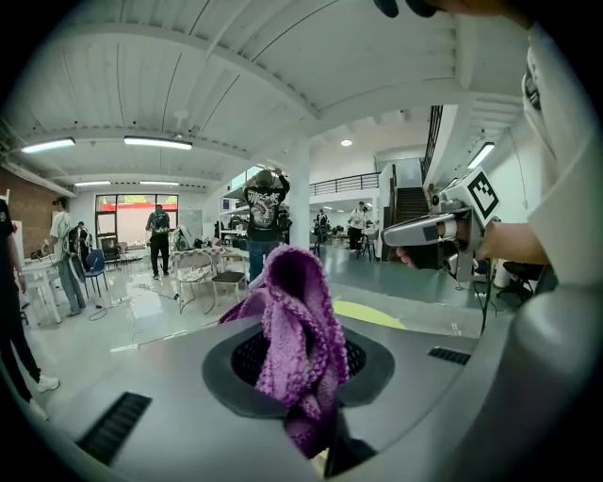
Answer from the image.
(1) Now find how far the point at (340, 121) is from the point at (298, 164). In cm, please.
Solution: About 90cm, straight-line.
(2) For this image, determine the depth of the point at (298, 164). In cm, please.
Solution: 209cm.
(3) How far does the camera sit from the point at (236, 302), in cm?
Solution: 193cm.
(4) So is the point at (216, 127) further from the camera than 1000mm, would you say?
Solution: Yes
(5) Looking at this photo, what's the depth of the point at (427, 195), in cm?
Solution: Somewhere near 444cm.
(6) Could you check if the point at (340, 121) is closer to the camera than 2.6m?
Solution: Yes
